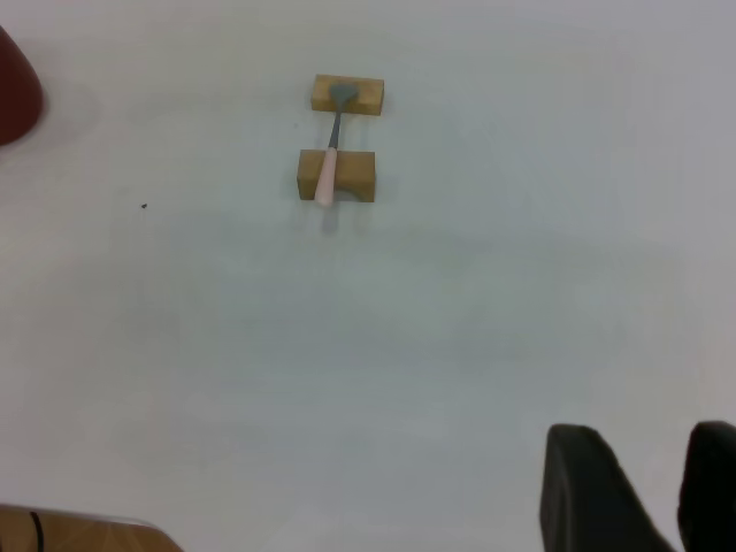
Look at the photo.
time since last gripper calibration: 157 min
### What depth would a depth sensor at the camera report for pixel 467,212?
0.565 m

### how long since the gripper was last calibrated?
It was last calibrated 157 minutes ago.

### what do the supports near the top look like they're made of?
They look like wood.

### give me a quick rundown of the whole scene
It's a mostly empty pale table with a pink-handled utensil resting across two brown blocks near the top. Part of a dark red rounded object shows at the upper left, and black gripper fingers come in at the lower right. Past the table edge at the lower left there's a brown surface with a bit of what looks like black cable.

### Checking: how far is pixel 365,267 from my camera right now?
0.539 m

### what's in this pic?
A utensil with a pink handle and grey head is lying across two small brown blocks on a pale tabletop.

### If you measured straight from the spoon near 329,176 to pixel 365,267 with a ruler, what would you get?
0.076 m

